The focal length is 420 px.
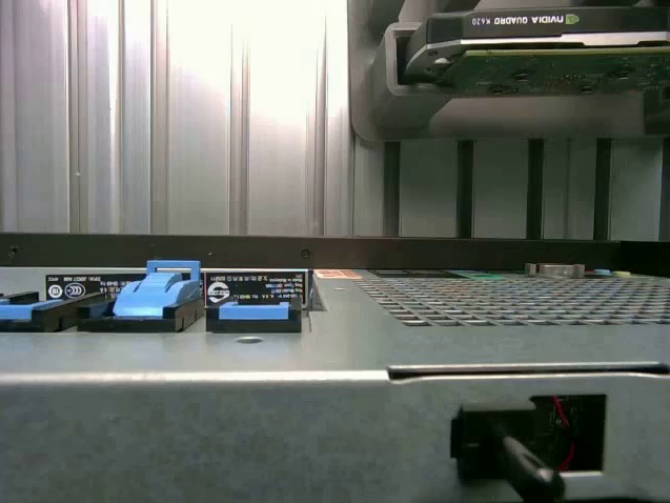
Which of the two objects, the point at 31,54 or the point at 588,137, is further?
the point at 588,137

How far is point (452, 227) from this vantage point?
0.742ft

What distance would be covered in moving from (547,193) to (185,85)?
0.664 ft

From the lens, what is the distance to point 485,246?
0.212 meters

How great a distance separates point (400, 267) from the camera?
0.685ft

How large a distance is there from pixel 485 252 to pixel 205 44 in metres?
0.180

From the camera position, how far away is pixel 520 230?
0.228 meters

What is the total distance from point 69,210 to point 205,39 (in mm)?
111

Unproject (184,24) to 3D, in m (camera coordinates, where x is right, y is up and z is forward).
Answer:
(-0.078, 0.117, 0.213)

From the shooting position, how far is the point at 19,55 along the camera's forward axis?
204 millimetres

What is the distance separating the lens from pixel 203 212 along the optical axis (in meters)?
0.215

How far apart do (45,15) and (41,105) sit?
45mm

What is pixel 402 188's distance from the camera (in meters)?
0.224

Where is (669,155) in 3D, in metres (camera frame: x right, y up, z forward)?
(0.187, 0.054, 0.230)

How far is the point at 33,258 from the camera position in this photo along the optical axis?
0.631 ft
